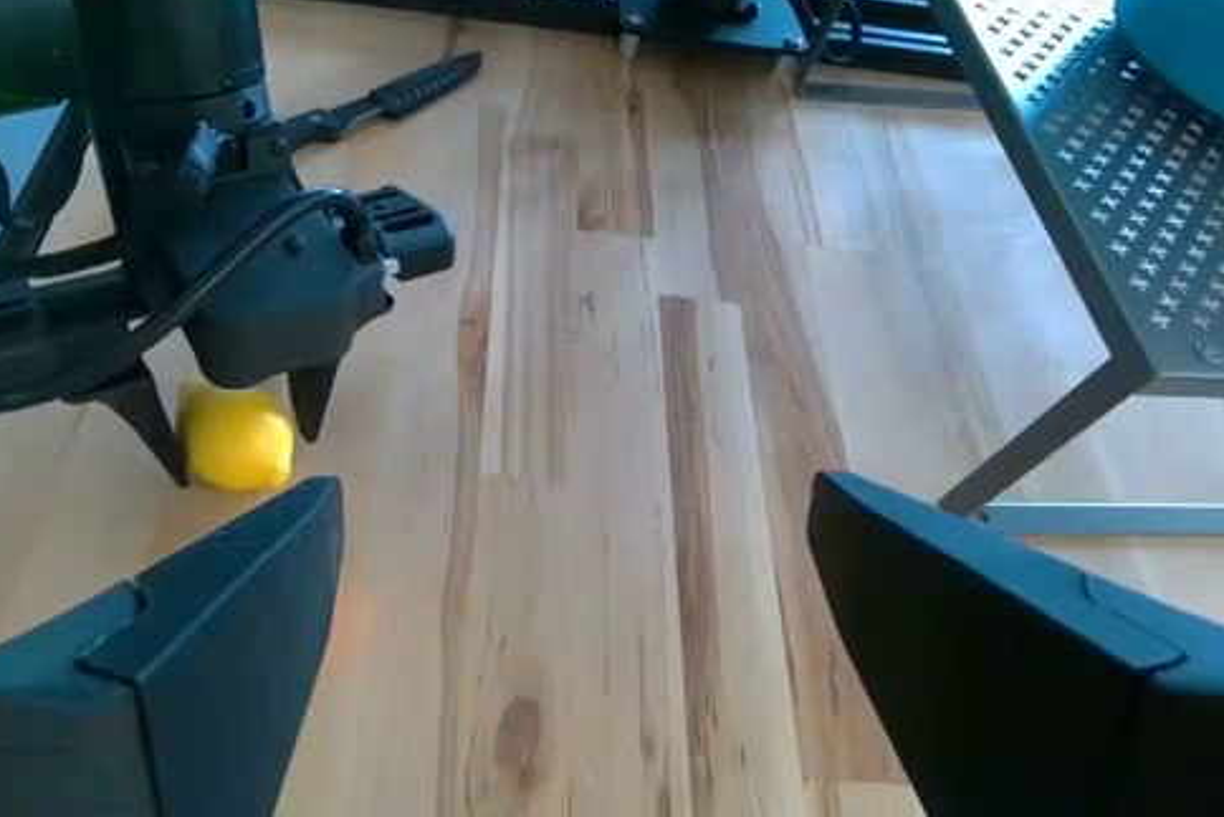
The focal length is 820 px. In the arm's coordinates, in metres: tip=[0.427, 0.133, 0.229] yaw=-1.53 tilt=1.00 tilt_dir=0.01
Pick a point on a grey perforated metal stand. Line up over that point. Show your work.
Grey perforated metal stand: at (1169, 198)
Spot straight below the gripper: (507, 796)
Error right in the image ≈ 0.248 m
Error up in the image ≈ 0.190 m
Image right, in the arm's axes = (cos(yaw), sin(yaw)) = (cos(-1.53), sin(-1.53)) = (0.041, -0.999)
Image up, in the arm's axes = (-sin(yaw), cos(yaw)) = (0.999, 0.041)
Move = error right * image right + error up * image up = 0.248 * (0.041, -0.999) + 0.190 * (0.999, 0.041) = (0.200, -0.240) m
Target = tip + move = (0.427, 0.133) + (0.200, -0.240) = (0.627, -0.107) m
Distance to move = sqrt(0.200^2 + (-0.240)^2) = 0.312 m
Lined up before the move (within 0.02 m)? 0.312 >= 0.02, so no
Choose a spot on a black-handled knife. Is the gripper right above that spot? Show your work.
Black-handled knife: at (393, 99)
Spot straight below the gripper: (507, 796)
Error right in the image ≈ -0.073 m
Error up in the image ≈ 0.363 m
Image right, in the arm's axes = (cos(yaw), sin(yaw)) = (cos(-1.53), sin(-1.53)) = (0.041, -0.999)
Image up, in the arm's axes = (-sin(yaw), cos(yaw)) = (0.999, 0.041)
Move = error right * image right + error up * image up = -0.073 * (0.041, -0.999) + 0.363 * (0.999, 0.041) = (0.360, 0.088) m
Target = tip + move = (0.427, 0.133) + (0.360, 0.088) = (0.787, 0.221) m
Distance to move = sqrt(0.360^2 + 0.088^2) = 0.371 m
Lined up (within 0.02 m)? 0.371 >= 0.02, so no
